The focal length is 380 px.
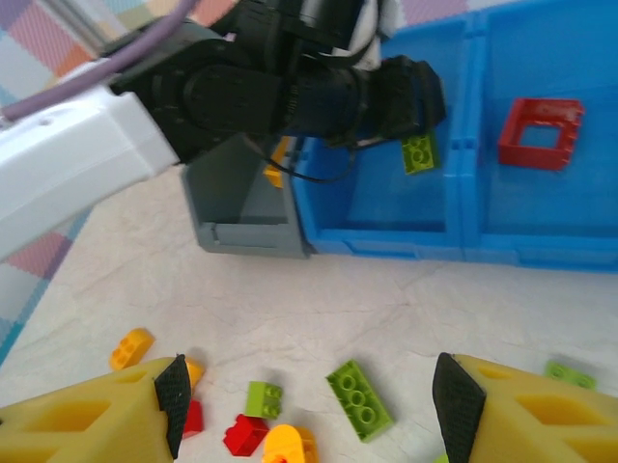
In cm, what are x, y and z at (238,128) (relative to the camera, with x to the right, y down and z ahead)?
(-3.8, -6.1, 22.1)

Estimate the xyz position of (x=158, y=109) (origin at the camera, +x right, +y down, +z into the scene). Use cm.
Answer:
(-7.6, -6.5, 19.8)

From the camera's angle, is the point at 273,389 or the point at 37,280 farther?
the point at 37,280

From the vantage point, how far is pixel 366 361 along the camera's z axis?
36.7 centimetres

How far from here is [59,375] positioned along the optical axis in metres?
0.544

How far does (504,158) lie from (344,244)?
0.627ft

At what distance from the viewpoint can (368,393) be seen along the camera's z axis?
336 mm

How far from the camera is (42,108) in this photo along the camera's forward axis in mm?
193

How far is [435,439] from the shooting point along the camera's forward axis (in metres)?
0.313

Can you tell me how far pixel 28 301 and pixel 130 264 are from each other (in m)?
0.271

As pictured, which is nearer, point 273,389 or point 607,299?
point 607,299

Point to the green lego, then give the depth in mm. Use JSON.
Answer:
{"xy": [419, 151], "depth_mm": 370}

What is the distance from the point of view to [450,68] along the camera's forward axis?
1.360 ft

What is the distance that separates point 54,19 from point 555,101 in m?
0.848

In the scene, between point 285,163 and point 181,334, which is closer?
point 285,163

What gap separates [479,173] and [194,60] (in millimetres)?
236

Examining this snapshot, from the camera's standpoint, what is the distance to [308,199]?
0.372 metres

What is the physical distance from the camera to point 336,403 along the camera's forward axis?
36.1 cm
